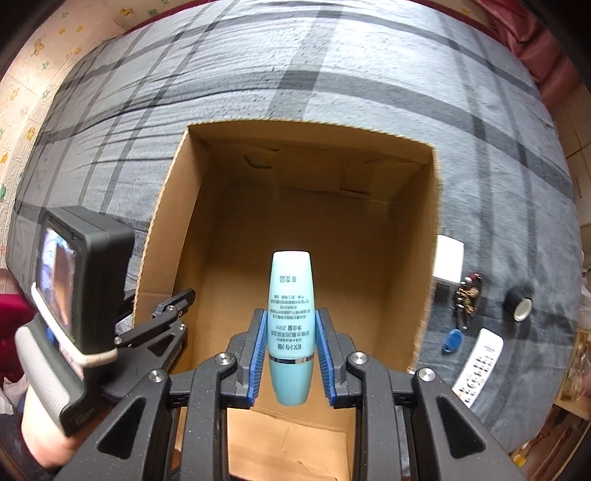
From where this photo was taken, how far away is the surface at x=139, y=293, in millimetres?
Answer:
Around 156 mm.
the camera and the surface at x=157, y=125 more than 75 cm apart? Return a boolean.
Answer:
false
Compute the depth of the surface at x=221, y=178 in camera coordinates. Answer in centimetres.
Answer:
The surface at x=221, y=178 sits about 24.7 cm away.
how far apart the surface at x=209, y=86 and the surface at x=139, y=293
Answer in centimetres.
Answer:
It's about 37.3 cm.
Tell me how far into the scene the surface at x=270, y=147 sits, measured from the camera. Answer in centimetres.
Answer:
Depth: 19.0 cm.
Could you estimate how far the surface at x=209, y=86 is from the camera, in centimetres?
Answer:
31.0 cm, roughly.
